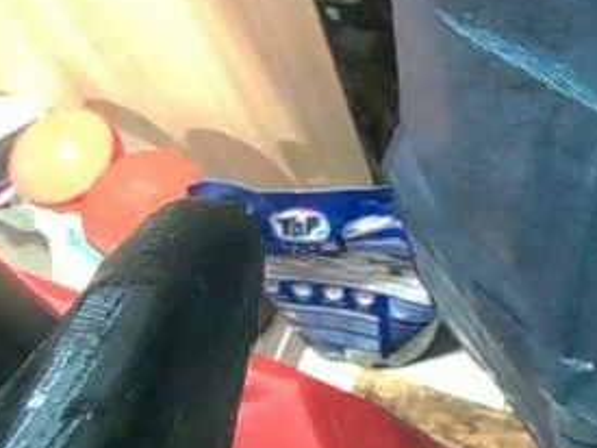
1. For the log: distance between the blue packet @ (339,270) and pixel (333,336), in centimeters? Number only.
9.7
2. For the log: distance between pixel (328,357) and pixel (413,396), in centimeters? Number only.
9.8
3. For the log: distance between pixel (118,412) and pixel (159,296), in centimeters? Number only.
1.2
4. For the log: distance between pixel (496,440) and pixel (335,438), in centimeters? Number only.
51.4
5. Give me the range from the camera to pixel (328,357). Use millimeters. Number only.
881
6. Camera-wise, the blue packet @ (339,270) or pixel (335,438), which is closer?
pixel (335,438)
